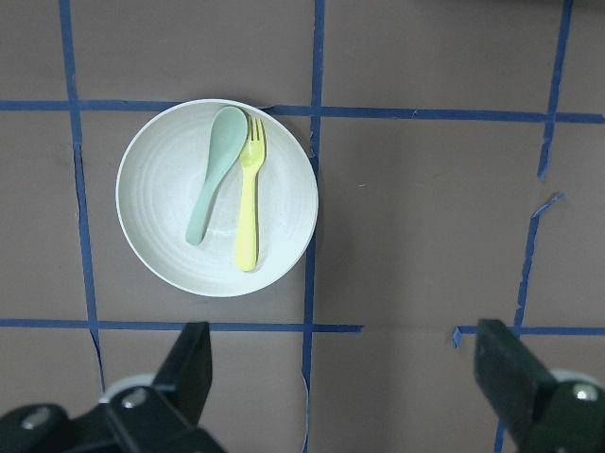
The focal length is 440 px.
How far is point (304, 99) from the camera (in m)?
0.443
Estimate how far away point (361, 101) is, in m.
0.444
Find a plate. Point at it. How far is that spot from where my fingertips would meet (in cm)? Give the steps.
Where the fingertips would meet: pixel (342, 332), depth: about 15.9 cm
Plate: pixel (164, 160), depth: about 44.9 cm
Ahead = object depth - fingertip depth = 44.9 - 15.9 = 29.0 cm
Right of the fingertips: about -15.9 cm
Down from the fingertips: about -10.4 cm
Distance = sqrt(ahead^2 + right^2 + down^2) = sqrt(29.0^2 + (-15.9)^2 + (-10.4)^2) = 34.7 cm
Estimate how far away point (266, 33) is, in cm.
42.7
